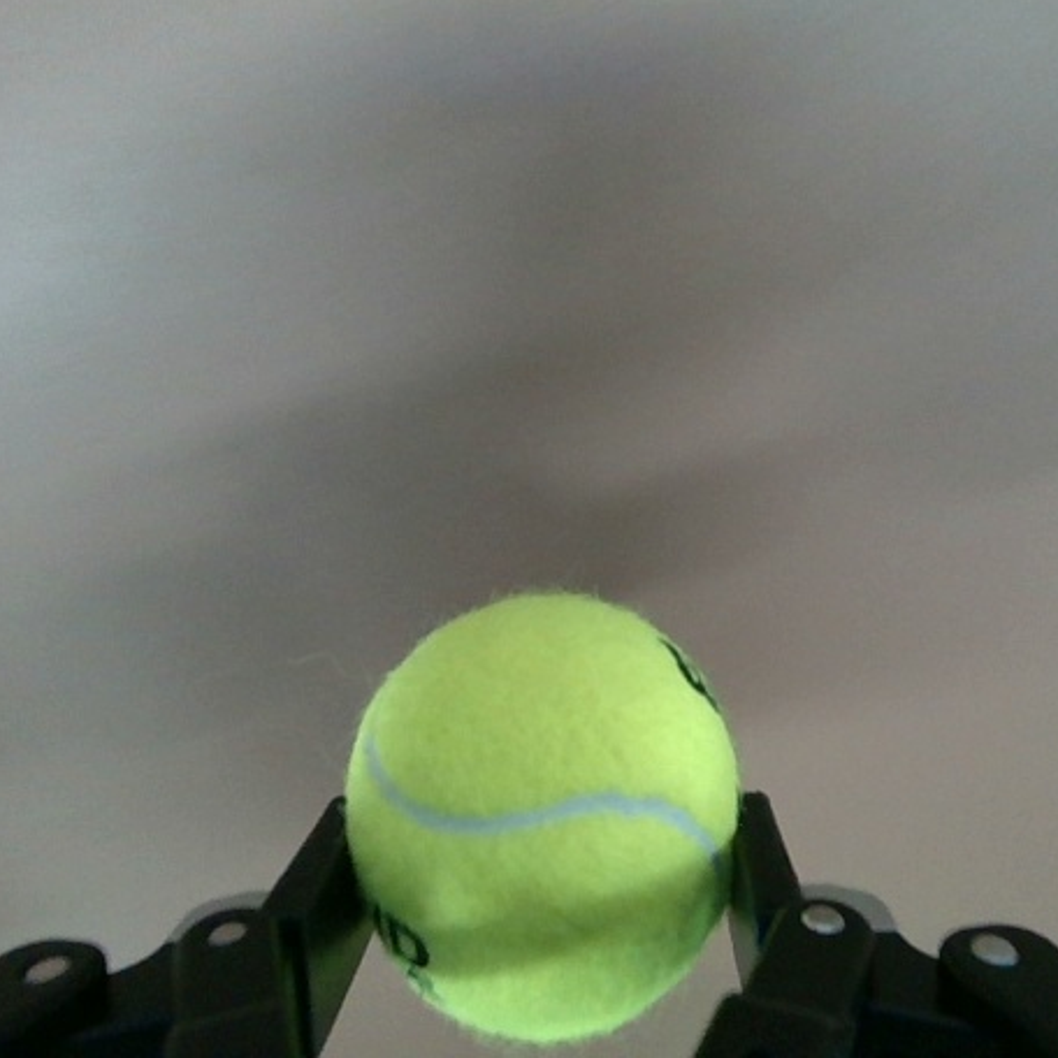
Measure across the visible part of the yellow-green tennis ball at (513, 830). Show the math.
Physical size ≈ 5.8 cm
Edge pixels: (362, 886), (732, 751)
Size in the image = √((732 - 362)² + (886 - 751)²) = 394 px
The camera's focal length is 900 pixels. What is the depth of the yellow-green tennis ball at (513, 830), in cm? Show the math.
Depth = focal length · physical size / size in the image = 900 · 5.8 / 394 = 13.2 cm
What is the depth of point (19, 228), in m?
0.237
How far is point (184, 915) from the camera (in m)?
0.389
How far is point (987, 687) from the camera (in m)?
0.292
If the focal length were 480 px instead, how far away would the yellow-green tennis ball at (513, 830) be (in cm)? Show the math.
Depth = focal length · physical size / size in the image = 480 · 5.8 / 394 = 7.1 cm
